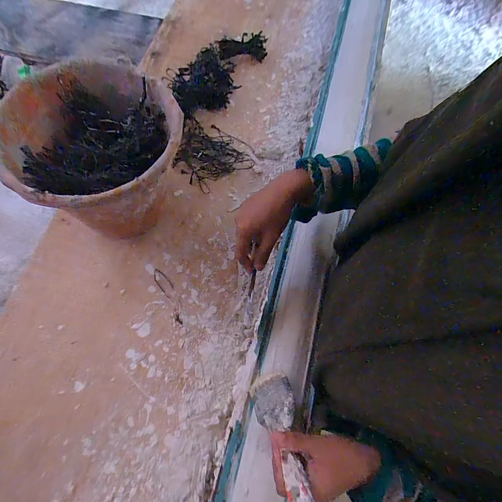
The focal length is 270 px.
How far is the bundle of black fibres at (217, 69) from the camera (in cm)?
67.1
